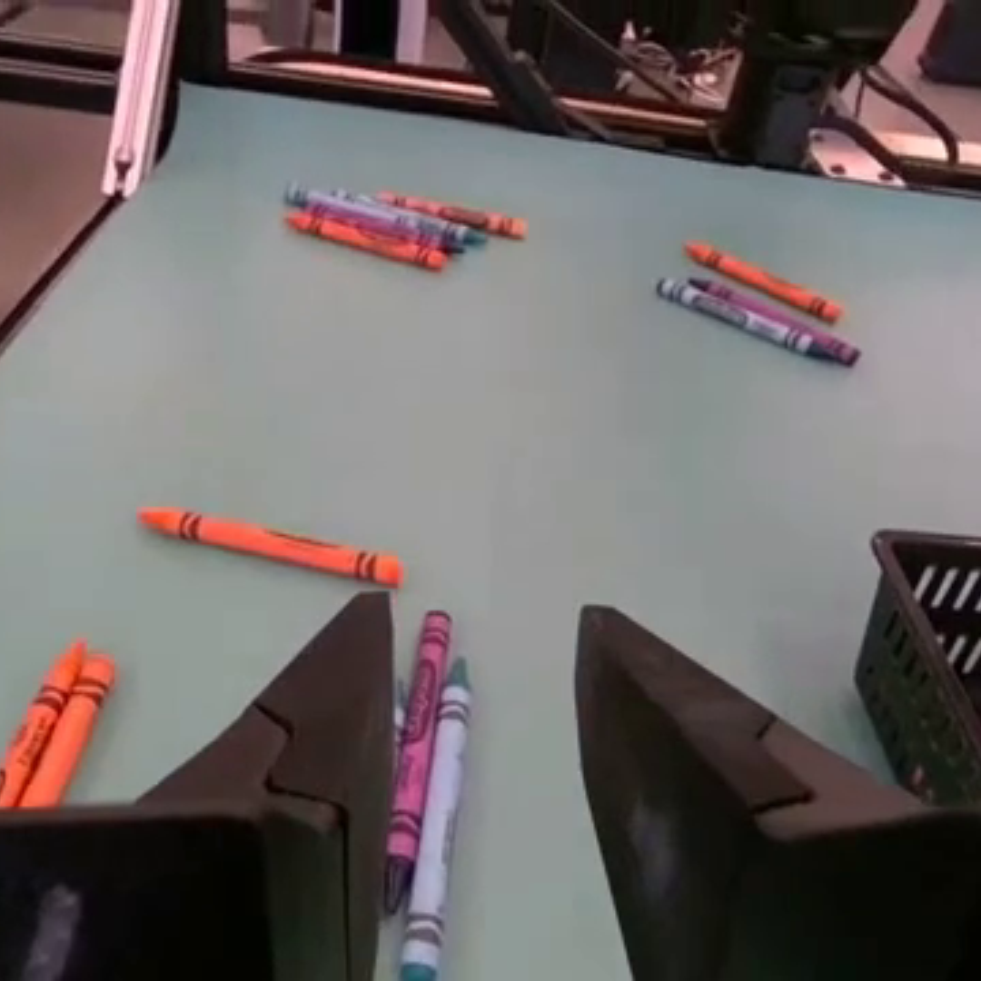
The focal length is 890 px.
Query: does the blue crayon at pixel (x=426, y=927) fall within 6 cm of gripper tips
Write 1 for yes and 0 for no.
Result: 0
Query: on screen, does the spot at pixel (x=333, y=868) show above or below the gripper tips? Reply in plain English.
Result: In the 2D image, the spot at pixel (x=333, y=868) is below the gripper tips.
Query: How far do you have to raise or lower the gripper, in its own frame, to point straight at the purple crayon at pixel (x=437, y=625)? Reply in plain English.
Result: The gripper's vertical error to the purple crayon at pixel (x=437, y=625), expressed in its own frame, is 7.7 cm down.
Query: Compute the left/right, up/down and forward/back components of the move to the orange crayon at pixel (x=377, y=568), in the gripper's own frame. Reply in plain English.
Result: Using the gripper's own axes, the move from the fingertips to the orange crayon at pixel (x=377, y=568) is 2.2 cm to the left, 6.8 cm down and 16.2 cm forward.
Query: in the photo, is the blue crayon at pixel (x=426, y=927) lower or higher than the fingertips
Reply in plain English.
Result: The blue crayon at pixel (x=426, y=927) is lower in the photo.
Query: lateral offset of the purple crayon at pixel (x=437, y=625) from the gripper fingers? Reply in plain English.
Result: With respect to the gripper tips, the lateral displacement of the purple crayon at pixel (x=437, y=625) is 0.3 cm to the left.
